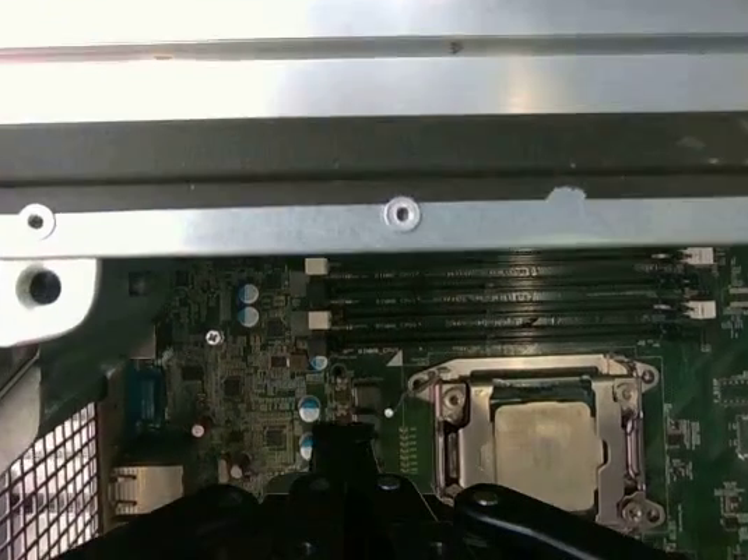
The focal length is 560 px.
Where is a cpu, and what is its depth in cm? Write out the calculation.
Position in the image: (541, 435)
Endpoints: (495, 455), (600, 455)
Size in pixels = 600 − 495 = 105 px
Actual size ≈ 4.2 cm
Depth = focal length × actual size / size in pixels = 560 × 4.2 / 105 = 22.4 cm
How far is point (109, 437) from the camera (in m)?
0.19
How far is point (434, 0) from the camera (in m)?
0.25
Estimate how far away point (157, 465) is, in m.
0.19
